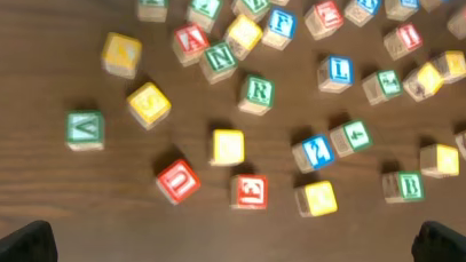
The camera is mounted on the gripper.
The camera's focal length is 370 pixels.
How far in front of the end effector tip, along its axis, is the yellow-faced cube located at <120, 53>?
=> approx. 0.289 m
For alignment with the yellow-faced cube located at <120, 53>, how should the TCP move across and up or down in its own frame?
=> left by 0.111 m, down by 0.039 m
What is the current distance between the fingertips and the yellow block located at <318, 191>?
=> approx. 0.308 m
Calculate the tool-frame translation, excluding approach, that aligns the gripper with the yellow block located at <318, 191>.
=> right by 0.090 m, down by 0.172 m
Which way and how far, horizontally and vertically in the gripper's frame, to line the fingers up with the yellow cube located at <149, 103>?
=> left by 0.081 m, down by 0.082 m
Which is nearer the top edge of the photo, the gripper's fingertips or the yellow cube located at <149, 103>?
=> the yellow cube located at <149, 103>
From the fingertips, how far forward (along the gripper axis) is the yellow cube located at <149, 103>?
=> approx. 0.262 m
